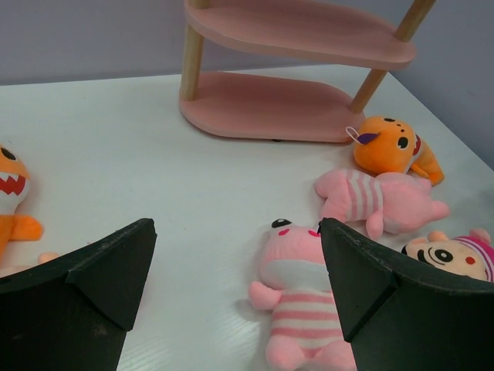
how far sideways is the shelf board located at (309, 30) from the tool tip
101 millimeters to the right
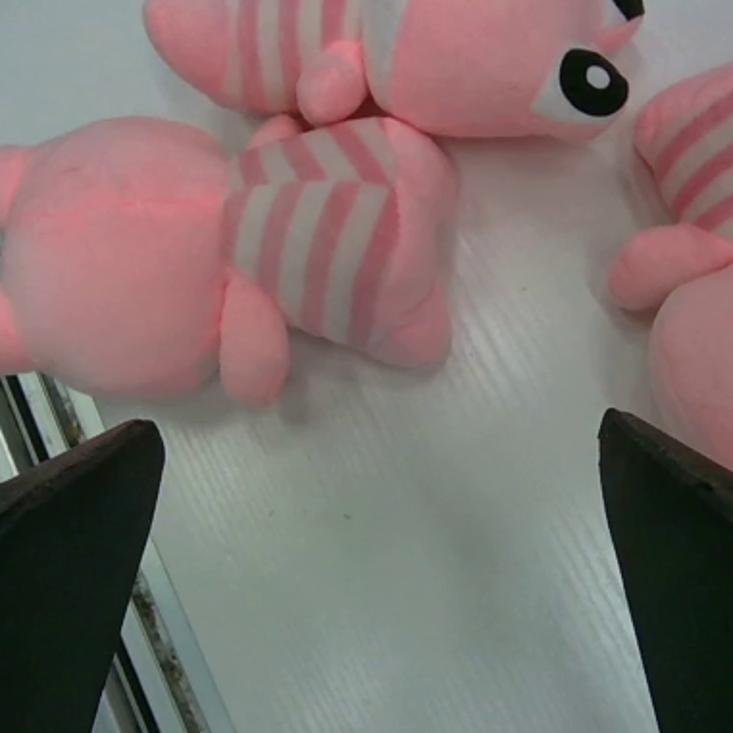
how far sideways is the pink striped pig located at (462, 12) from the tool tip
27 millimeters to the right
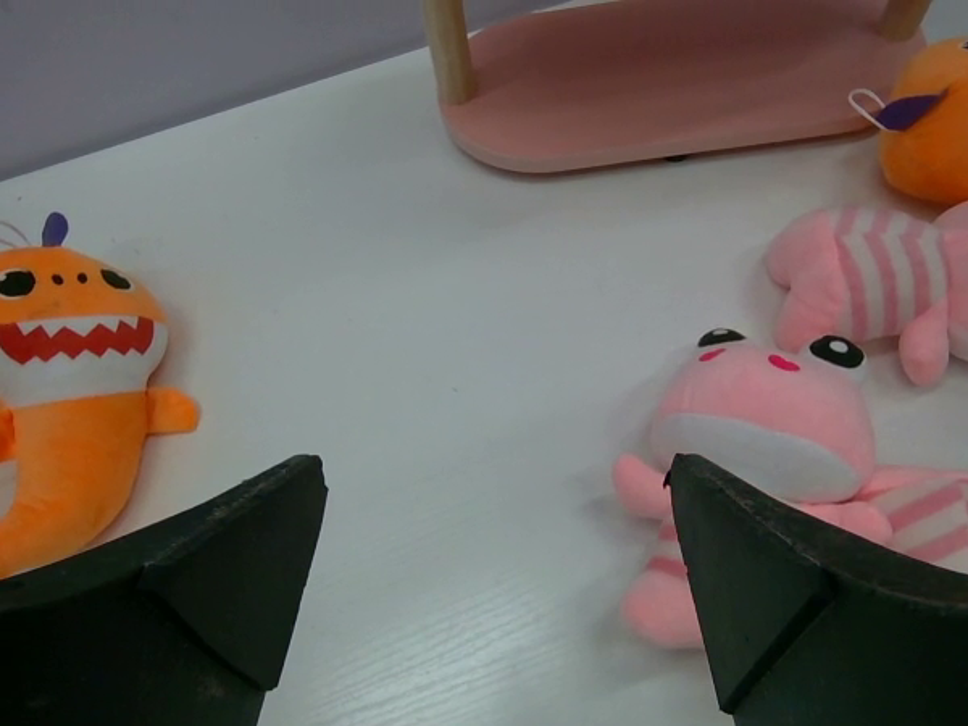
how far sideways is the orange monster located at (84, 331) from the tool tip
260 millimeters to the left
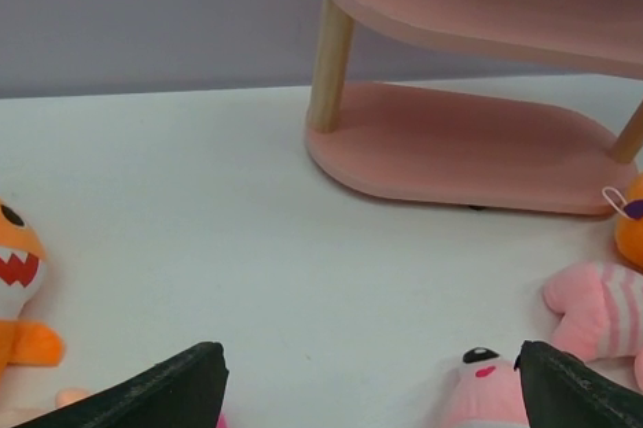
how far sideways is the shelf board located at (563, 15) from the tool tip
155 millimeters to the right
